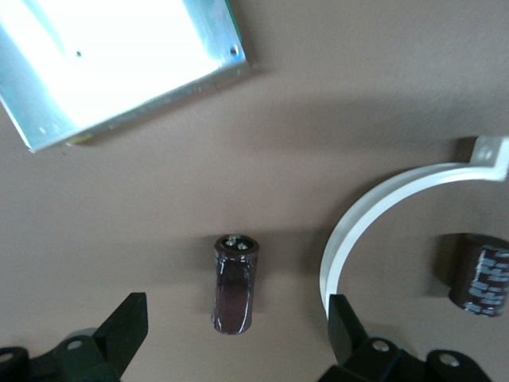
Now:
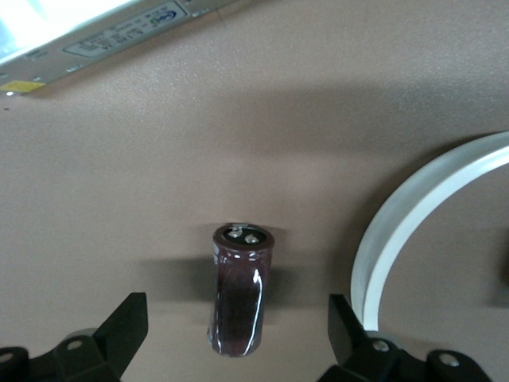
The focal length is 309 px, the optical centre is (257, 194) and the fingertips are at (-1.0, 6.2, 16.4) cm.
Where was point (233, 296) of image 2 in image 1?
[229, 289]
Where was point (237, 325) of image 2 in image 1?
[232, 310]
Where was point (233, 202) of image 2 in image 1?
[229, 219]
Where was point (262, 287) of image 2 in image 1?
[250, 281]
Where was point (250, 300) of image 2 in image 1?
[241, 291]
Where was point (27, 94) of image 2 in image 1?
[79, 143]
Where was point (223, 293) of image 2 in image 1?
[222, 286]
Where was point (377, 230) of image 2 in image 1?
[337, 234]
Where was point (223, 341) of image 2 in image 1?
[222, 322]
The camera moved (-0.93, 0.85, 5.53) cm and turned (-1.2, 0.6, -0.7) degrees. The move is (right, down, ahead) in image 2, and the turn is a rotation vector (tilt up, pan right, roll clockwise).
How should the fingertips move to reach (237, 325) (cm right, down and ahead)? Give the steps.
In image 1: (232, 310)
Lens distortion: small, but the shift is too small to rely on once the turn is undone
Depth by eye: about 15.0 cm
Right of the camera = (x - centre x) * depth / focal length = (237 - 257) * 15.0 / 309 = -1.0 cm
Down from the camera = (y - centre y) * depth / focal length = (325 - 194) * 15.0 / 309 = 6.4 cm
From the fingertips = (right, down, depth) - fingertips = (-1.0, 6.4, 15.0) - (-1.0, 6.2, 16.4) = (0.0, 0.2, -1.4) cm
Is that point where the fingertips would close? yes
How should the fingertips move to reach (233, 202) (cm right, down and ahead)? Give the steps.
In image 1: (229, 219)
Lens distortion: small
Without the rotation = (229, 219) rotated by (1.2, -0.6, 0.7) degrees = (226, 212)
Parallax in y = 212 - 202 = 10 px
Pixels from centre = 212 - 194 = 18 px
Depth = (focal length * move down - pixels from centre * move ahead) / parallax = (309 * 0.85 - 18 * 5.53) / 10 = (262.65 - 99.54) / 10 = 163.11 / 10 = 16.3 cm
Right of the camera = (x - centre x) * depth / focal length = (233 - 257) * 16.3 / 309 = -1.3 cm
Down from the camera = (y - centre y) * depth / focal length = (202 - 194) * 16.3 / 309 = 0.4 cm
From the fingertips = (right, down, depth) - fingertips = (-1.3, 0.4, 16.3) - (-1.0, 6.2, 16.4) = (-0.3, -5.8, -0.1) cm
Is that point where the fingertips would close? no
